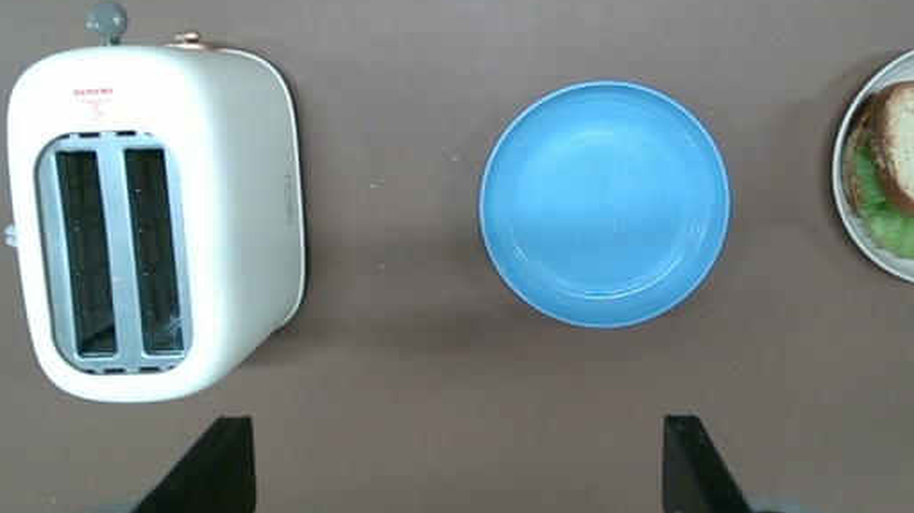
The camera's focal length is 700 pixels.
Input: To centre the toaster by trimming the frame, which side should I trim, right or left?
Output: right
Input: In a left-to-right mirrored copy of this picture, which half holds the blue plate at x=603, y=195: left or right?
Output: left
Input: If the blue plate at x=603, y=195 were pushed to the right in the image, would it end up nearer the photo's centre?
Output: no
